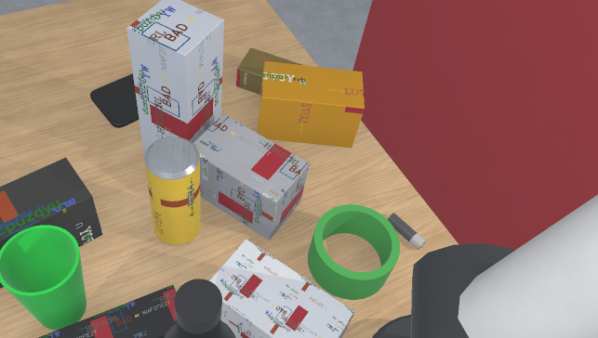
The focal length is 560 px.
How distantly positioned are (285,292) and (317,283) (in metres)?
0.096

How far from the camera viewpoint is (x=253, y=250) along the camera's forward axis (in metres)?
0.557

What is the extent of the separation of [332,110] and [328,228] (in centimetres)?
15.1

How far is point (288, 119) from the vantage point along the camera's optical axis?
0.711 m

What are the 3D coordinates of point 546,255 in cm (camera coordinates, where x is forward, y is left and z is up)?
(35.0, -15.0, -5.3)

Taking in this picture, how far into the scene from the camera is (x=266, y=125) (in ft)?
2.368

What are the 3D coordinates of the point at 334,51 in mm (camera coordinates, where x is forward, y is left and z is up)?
(2241, -139, 467)

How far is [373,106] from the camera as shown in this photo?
137.7cm

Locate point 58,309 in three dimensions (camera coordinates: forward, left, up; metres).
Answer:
(0.508, 0.223, -0.130)

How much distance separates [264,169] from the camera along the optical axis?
0.612 m

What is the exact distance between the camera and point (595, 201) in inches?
13.20

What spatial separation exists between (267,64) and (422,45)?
0.531m

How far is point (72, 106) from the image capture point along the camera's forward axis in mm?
734

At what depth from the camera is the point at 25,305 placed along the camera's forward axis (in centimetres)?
49.2

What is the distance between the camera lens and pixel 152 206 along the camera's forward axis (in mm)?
584
